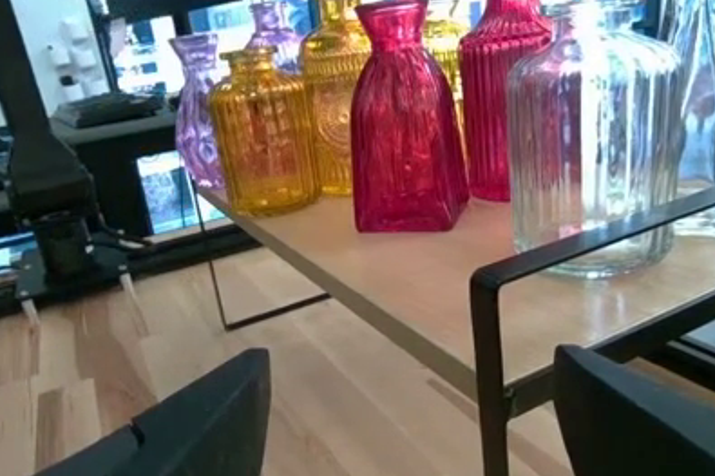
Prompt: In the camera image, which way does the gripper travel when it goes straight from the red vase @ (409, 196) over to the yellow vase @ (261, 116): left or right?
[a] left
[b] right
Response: a

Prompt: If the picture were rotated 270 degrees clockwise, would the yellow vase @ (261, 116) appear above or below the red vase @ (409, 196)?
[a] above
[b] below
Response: b

